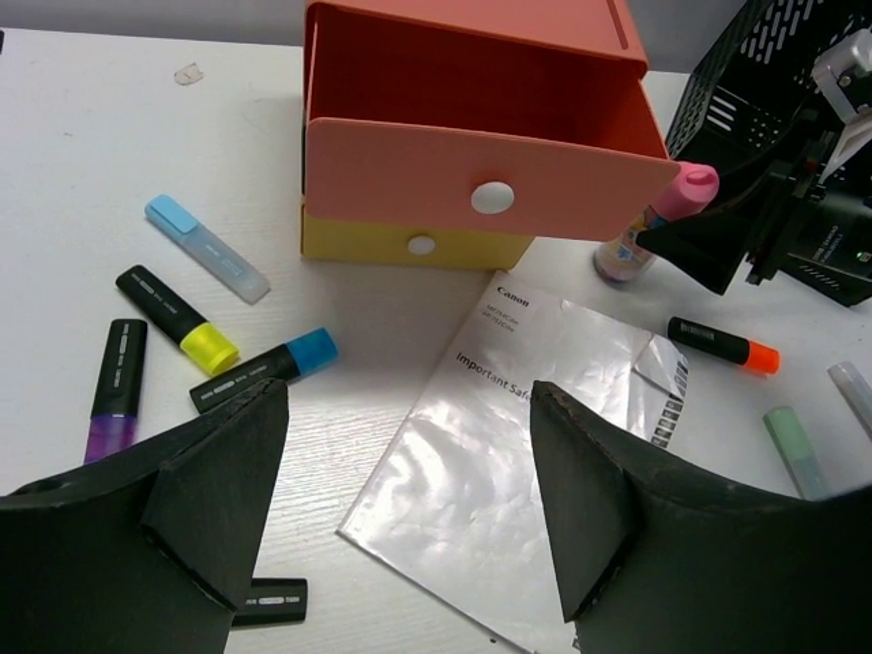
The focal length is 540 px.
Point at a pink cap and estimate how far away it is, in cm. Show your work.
Pixel: (691, 190)
Opposite edges: (670, 219), (706, 165)
Size in the image = √((706 - 670)² + (219 - 165)²) = 65 px
Real size ≈ 4.7 cm
Depth = focal length × real size / size in the image = 540 × 4.7 / 65 = 39.0 cm
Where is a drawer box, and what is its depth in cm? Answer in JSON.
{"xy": [443, 98], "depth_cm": 33.3}
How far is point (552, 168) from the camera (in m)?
0.261
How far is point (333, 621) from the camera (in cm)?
33.2
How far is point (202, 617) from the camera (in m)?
0.095
